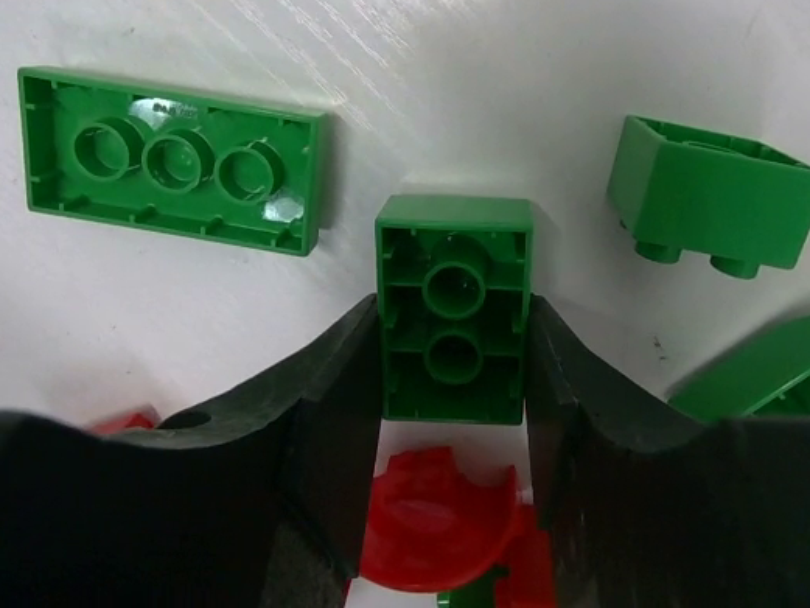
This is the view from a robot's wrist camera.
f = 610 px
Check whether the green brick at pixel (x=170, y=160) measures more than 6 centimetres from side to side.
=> no
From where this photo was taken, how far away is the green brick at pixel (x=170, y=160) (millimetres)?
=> 134 millimetres
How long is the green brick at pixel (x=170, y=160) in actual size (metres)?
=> 0.064 metres
